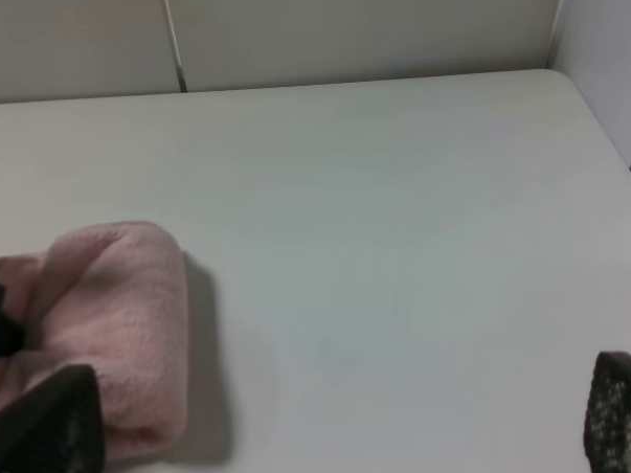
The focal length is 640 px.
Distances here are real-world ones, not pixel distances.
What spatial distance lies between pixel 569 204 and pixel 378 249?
17.4cm

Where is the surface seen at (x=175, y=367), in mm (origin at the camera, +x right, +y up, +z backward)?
(-82, -77, -377)

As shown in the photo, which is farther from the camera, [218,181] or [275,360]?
[218,181]

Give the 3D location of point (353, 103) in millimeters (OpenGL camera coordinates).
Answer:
(39, 138, -663)

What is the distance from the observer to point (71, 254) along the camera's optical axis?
44.1 centimetres

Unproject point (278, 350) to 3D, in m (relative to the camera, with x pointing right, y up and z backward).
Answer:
(-0.026, -0.080, -0.446)

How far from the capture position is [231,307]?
1.552 feet

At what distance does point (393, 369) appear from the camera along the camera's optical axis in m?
0.433

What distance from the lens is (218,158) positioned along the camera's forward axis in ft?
1.971

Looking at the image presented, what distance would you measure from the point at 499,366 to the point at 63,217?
1.214ft

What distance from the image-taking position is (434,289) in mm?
482

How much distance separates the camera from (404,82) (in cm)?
68.0

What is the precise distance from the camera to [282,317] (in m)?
0.465

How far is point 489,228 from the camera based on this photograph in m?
0.526

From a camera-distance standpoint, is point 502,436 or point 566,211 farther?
point 566,211

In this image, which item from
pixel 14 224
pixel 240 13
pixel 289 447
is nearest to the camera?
pixel 289 447

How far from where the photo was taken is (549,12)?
68.5 centimetres

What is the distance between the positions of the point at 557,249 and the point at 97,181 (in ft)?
1.305

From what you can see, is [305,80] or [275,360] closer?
[275,360]

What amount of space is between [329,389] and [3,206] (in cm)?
33.1

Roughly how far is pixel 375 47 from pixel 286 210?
25.0 centimetres

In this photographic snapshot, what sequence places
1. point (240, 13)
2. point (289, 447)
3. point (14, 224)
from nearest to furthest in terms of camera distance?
1. point (289, 447)
2. point (14, 224)
3. point (240, 13)

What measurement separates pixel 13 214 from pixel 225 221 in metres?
0.180
